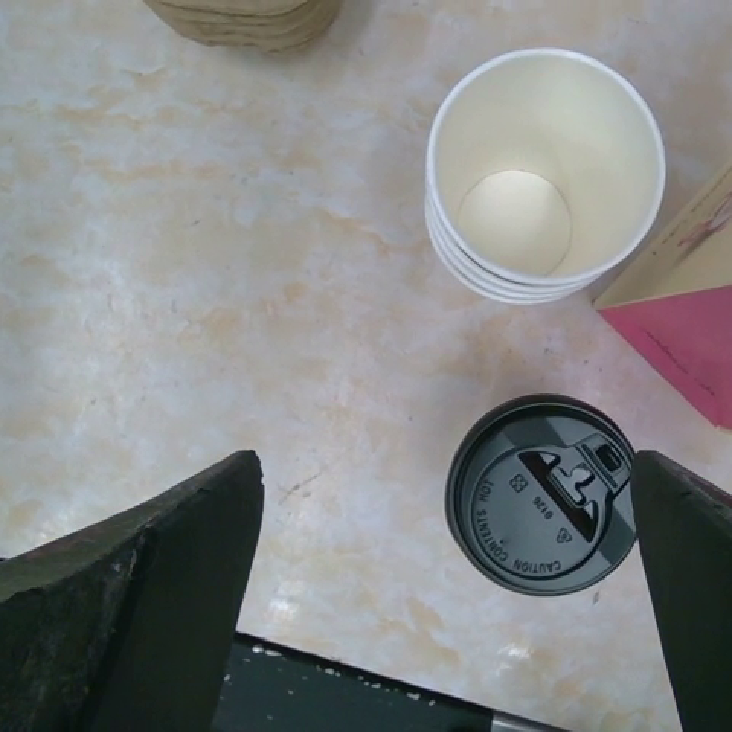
[request] Would the gripper still be short of the lid at [537, 488] after advancing 40 mm in the direction it points? Reply YES or NO.
[reply] YES
[request] Does the lid at [537, 488] appear on the right-hand side relative to the gripper? Reply YES or NO.
[reply] YES
[request] How far is the cup at [546, 153] beyond where the jaws currently end, along the gripper axis in mm? Answer in a sentence.
[reply] Moving straight along its axis, the tool tip reaches the level of the cup at [546, 153] after 207 mm.
[request] Camera view: the cup at [546, 153] left or right of the gripper? Answer in a sentence.
[reply] Horizontally, the cup at [546, 153] is offset from the gripper to the right.
